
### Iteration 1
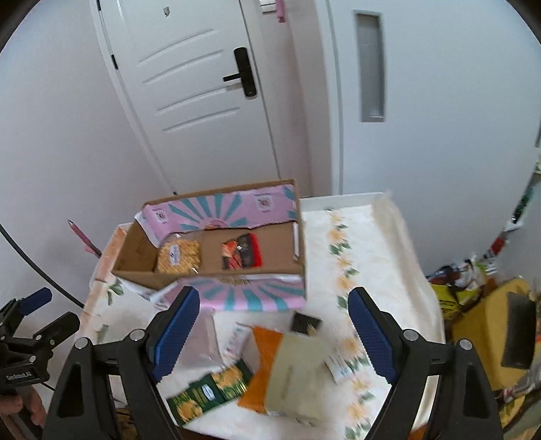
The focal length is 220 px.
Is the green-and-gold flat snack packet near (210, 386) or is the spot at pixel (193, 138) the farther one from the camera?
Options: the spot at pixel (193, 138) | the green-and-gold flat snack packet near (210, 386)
the spot at pixel (193, 138)

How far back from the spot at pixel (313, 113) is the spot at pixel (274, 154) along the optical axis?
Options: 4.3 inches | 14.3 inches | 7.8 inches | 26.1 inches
26.1 inches

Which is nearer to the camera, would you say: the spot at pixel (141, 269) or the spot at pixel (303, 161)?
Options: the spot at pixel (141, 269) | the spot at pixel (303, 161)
the spot at pixel (141, 269)


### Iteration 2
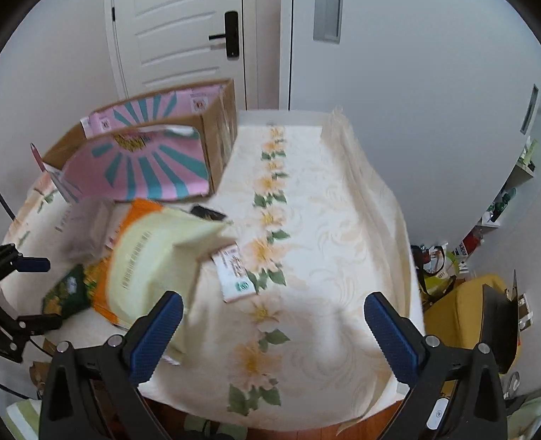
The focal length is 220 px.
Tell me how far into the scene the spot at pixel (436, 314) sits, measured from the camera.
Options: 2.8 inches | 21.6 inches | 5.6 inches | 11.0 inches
21.6 inches


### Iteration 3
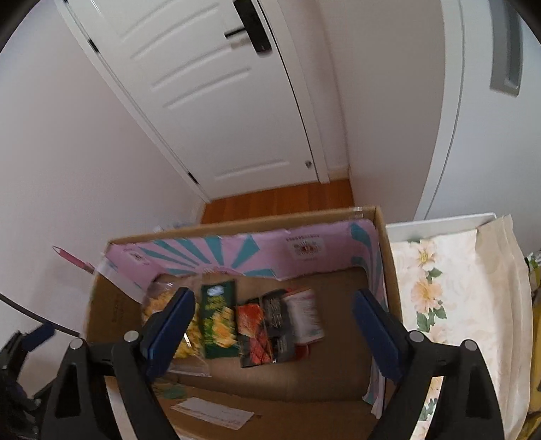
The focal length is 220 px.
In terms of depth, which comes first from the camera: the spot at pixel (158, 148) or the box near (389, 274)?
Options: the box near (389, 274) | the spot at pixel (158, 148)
the box near (389, 274)


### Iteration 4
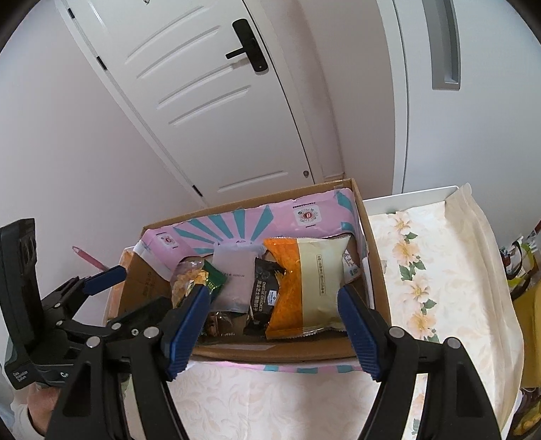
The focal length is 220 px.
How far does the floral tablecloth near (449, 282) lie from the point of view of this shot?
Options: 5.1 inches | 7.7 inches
7.7 inches

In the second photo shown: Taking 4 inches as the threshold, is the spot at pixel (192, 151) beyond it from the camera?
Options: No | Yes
Yes

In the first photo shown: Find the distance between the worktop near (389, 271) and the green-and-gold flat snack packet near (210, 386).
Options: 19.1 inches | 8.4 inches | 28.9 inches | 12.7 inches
12.7 inches

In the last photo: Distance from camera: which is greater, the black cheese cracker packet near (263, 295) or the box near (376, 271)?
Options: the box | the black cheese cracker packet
the black cheese cracker packet

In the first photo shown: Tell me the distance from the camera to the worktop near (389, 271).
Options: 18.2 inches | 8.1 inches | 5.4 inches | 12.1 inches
12.1 inches

